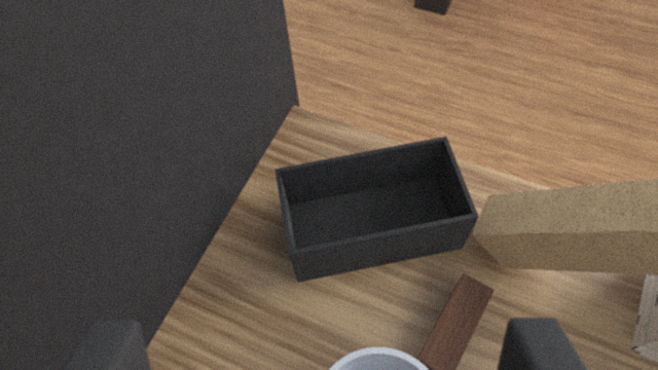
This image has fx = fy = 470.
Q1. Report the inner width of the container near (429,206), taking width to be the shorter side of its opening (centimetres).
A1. 7

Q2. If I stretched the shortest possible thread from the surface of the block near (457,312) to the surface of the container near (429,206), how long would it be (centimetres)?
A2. 3

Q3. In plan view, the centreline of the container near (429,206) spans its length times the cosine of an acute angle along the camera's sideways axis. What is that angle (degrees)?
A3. 11

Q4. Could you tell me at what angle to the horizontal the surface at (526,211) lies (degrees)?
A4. 46

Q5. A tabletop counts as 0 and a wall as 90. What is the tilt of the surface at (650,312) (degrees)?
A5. 90

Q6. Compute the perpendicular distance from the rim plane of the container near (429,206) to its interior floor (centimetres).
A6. 6

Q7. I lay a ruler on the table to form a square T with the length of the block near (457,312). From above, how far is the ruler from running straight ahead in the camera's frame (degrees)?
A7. 57

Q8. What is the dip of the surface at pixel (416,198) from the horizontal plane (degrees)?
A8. 0

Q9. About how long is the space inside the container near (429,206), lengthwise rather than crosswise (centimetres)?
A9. 14

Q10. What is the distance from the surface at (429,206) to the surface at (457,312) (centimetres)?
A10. 11

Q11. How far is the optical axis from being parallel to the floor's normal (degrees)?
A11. 30

